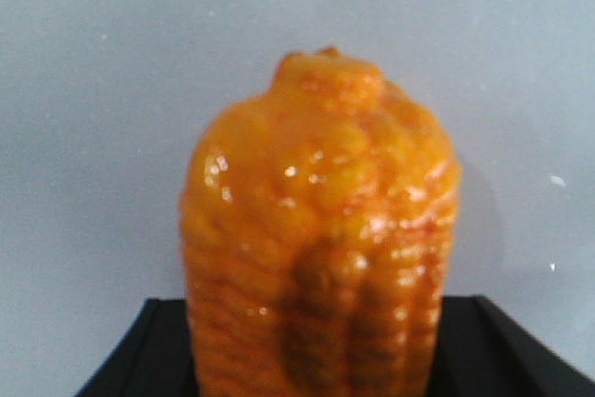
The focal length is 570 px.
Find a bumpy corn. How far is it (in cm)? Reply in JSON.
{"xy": [318, 200], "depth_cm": 7.8}
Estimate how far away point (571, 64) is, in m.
0.11
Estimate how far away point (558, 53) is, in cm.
11.0
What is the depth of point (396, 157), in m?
0.08
